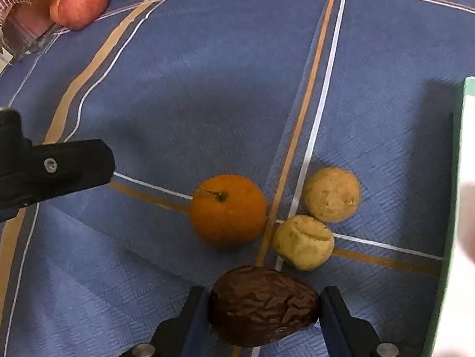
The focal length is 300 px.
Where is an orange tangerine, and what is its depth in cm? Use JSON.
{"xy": [227, 216], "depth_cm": 12.9}
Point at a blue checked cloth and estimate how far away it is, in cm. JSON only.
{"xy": [174, 86], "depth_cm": 19.8}
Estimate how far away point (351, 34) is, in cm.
17.7
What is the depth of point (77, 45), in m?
0.284
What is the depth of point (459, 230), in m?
0.123
